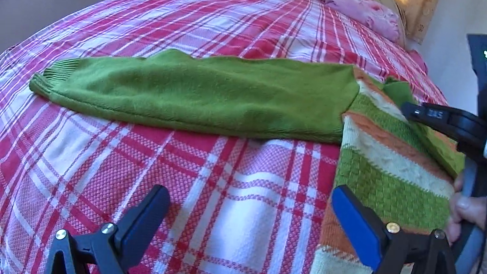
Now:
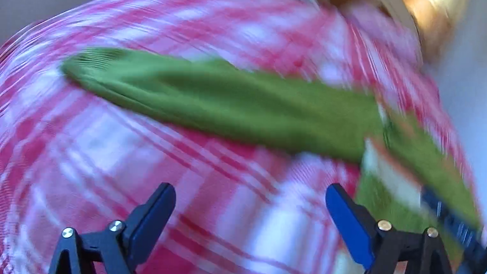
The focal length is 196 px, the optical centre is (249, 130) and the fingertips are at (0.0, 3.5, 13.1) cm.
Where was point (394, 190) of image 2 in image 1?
[381, 166]
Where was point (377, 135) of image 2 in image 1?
[357, 110]
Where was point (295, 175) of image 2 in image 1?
[261, 164]
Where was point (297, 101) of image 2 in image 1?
[263, 84]
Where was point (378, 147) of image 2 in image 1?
[360, 124]
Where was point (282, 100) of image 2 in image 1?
[246, 84]
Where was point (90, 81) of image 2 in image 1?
[53, 93]
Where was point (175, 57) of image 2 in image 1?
[137, 58]
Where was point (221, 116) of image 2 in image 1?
[175, 109]
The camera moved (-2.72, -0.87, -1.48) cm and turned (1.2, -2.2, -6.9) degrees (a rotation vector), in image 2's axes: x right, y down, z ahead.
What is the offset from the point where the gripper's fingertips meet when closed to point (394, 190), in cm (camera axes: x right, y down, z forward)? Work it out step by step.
In image 1: (381, 166)
Lens distortion: too large to triangulate
Depth ≈ 15.3 cm
Right of the camera ≈ 14.8 cm
Down from the camera ≈ 6.1 cm
From the fingertips = (right, down, depth) - fingertips = (14.8, 6.1, 15.3) - (0.0, 3.5, 13.1) = (14.8, 2.6, 2.2) cm
Between the fingers? no
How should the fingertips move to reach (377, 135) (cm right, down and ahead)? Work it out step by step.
In image 1: (357, 110)
Lens distortion: too large to triangulate
Depth ≈ 21.3 cm
Right of the camera ≈ 16.3 cm
Down from the camera ≈ 0.6 cm
From the fingertips = (right, down, depth) - fingertips = (16.3, 0.6, 21.3) - (0.0, 3.5, 13.1) = (16.3, -2.9, 8.2) cm
Between the fingers? no
